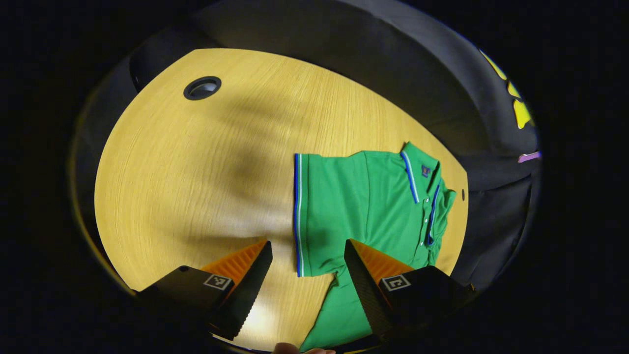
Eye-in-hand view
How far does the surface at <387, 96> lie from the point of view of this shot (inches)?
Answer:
about 10.6 inches
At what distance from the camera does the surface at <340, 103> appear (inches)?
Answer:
about 8.7 inches
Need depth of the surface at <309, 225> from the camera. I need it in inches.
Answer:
about 6.3 inches
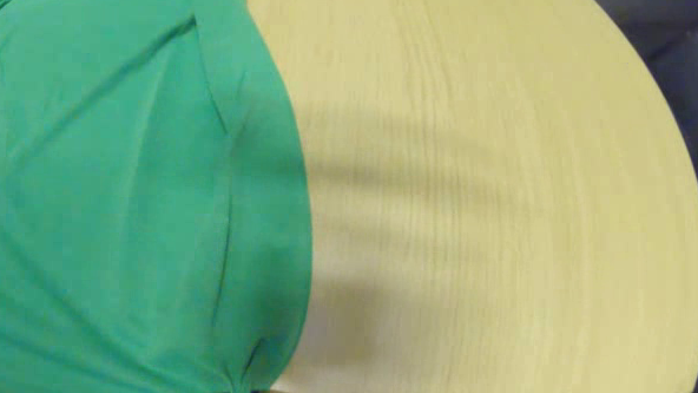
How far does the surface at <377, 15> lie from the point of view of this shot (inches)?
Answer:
about 8.9 inches
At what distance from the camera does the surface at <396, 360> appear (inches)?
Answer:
about 5.4 inches
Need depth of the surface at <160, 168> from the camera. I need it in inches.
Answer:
about 5.9 inches
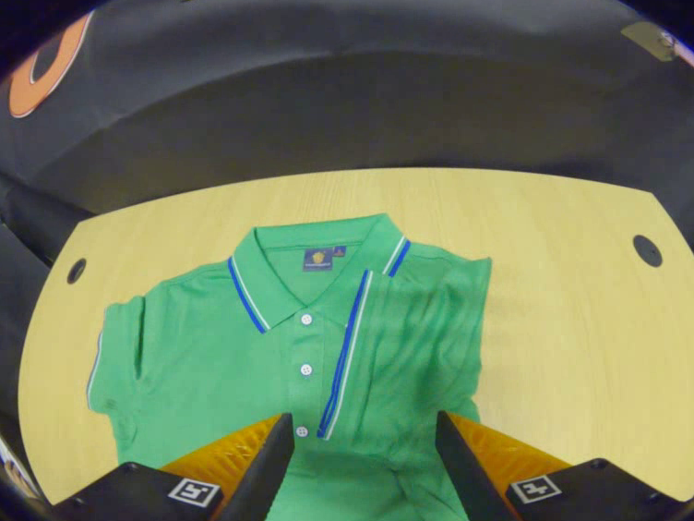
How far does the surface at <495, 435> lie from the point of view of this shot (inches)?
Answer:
about 3.8 inches
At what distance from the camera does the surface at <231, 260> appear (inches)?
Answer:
about 11.5 inches
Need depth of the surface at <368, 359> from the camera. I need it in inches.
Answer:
about 8.2 inches
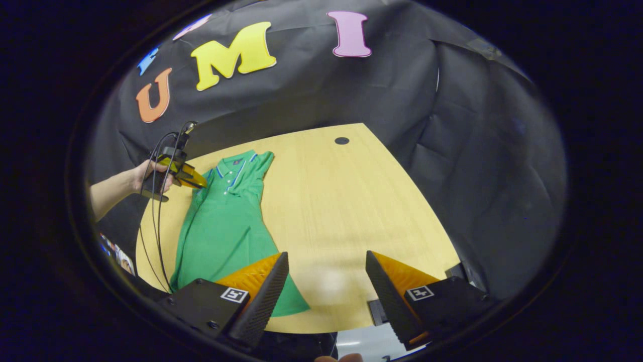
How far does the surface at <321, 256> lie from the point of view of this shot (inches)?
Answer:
about 11.0 inches
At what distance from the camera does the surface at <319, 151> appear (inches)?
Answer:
about 21.3 inches
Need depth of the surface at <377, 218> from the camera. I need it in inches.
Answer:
about 12.9 inches
